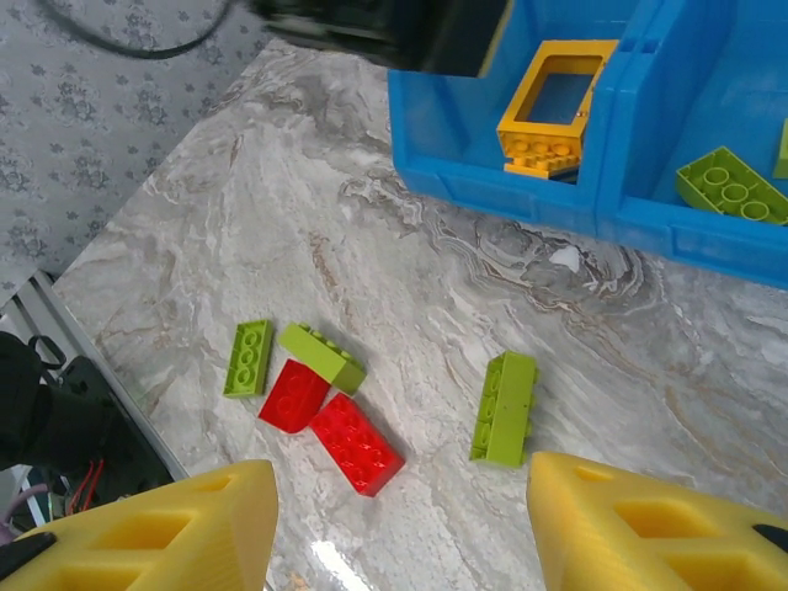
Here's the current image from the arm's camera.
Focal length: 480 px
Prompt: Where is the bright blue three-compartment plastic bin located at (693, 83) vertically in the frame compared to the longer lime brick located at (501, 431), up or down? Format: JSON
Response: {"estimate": "up"}

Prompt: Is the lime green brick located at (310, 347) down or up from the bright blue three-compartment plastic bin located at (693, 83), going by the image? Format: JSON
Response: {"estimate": "down"}

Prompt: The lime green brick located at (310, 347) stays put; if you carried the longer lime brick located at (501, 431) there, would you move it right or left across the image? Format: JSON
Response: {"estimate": "left"}

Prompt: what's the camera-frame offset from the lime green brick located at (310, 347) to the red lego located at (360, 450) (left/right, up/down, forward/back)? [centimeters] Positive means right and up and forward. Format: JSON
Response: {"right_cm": 3.8, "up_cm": -6.1, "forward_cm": -3.7}

